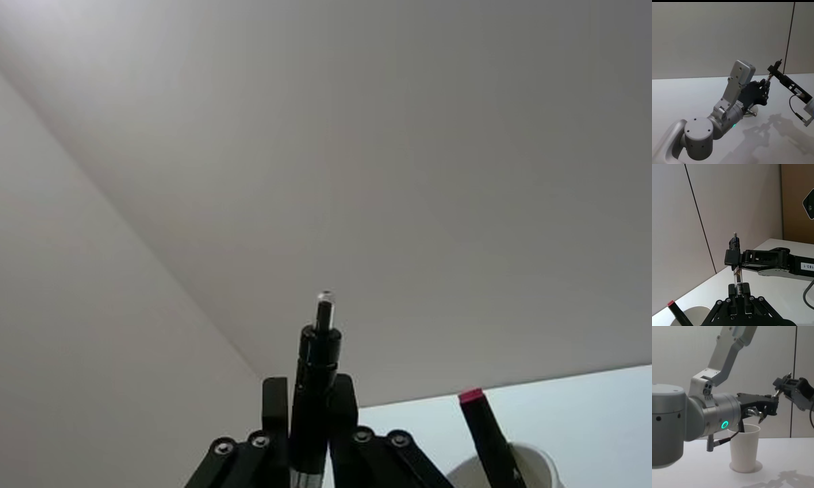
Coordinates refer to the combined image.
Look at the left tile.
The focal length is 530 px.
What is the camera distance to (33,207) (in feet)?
2.70

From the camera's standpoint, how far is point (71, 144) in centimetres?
90.8

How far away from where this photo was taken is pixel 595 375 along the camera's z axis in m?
0.51

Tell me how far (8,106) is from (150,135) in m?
0.31

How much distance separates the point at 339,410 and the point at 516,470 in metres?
0.18

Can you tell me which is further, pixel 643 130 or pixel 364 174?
pixel 364 174

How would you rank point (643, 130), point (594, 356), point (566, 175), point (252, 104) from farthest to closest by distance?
point (252, 104) > point (594, 356) > point (566, 175) > point (643, 130)

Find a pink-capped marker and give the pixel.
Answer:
(496, 451)

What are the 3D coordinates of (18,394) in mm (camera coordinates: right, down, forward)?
(-446, 219, 745)

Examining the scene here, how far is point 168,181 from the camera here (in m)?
0.77

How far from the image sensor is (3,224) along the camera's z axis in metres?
0.79

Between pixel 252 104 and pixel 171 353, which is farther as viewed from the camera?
pixel 171 353

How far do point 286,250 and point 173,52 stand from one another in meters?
0.28

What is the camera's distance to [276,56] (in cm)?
51.0

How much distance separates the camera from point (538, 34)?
1.180ft

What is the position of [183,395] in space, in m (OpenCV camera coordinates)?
(-0.243, 0.259, 0.896)

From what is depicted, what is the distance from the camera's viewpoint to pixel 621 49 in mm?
336

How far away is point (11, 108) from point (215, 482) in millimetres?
904
